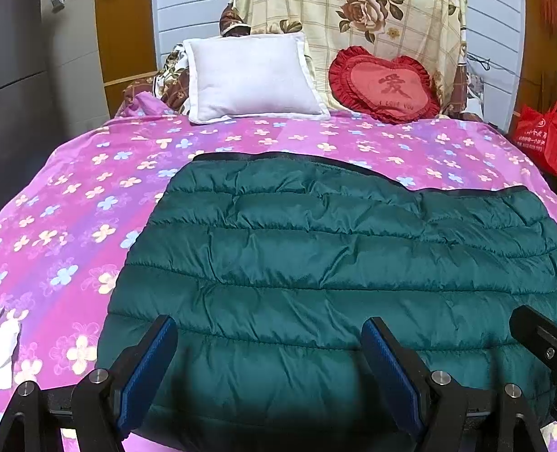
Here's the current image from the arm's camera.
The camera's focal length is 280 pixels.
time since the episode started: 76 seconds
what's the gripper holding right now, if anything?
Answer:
it doesn't look like it's holding anything.
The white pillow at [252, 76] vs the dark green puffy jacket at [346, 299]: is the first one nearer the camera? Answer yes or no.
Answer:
No.
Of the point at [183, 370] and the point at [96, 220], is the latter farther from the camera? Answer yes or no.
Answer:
Yes.
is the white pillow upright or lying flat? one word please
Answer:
upright
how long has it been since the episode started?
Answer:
76 seconds
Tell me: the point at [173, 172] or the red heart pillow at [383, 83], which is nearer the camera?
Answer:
The closer one is the point at [173, 172].
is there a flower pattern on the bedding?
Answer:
yes, there is
